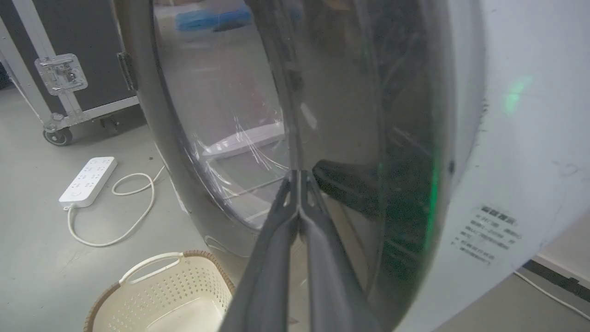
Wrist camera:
**Question:** What's the range from the camera to the black wheeled case @ (83, 32), in centimeters? Use a full sentence.
**Answer:** From the lens, the black wheeled case @ (83, 32) is about 75.1 centimeters away.

**Question:** How far is the spot at (508, 77) from where the picture was taken, in centimeters? Use a full sentence.
**Answer:** The spot at (508, 77) lies at roughly 11.3 centimeters from the camera.

**Question:** Find the distance between the spot at (53, 300) and the camera. Report lengths in centimeters. Use a full sentence.
**Answer:** The depth of the spot at (53, 300) is 49.6 centimeters.

**Question:** Distance, the black wheeled case @ (83, 32) to the spot at (53, 300), in centimeters? Use a full sentence.
**Answer:** As the crow flies, the black wheeled case @ (83, 32) to the spot at (53, 300) is 85.0 centimeters.

**Question:** camera to the spot at (100, 202) distance pls
Report lengths in centimeters. Use a full sentence.
**Answer:** The spot at (100, 202) has a depth from the camera of 73.6 centimeters.

